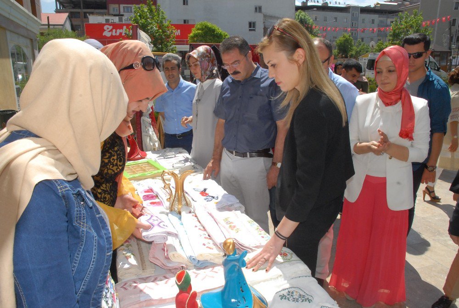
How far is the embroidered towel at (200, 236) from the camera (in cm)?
145.1
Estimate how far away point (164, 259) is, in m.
1.387
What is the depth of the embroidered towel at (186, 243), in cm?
143.7
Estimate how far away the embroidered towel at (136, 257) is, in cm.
139.3
